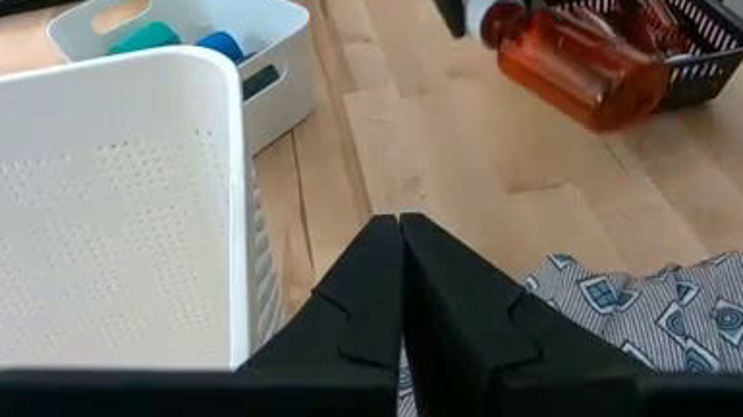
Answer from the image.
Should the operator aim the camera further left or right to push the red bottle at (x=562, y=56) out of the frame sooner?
Left
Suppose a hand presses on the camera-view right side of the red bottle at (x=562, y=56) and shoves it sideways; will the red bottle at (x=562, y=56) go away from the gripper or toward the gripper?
Toward the gripper
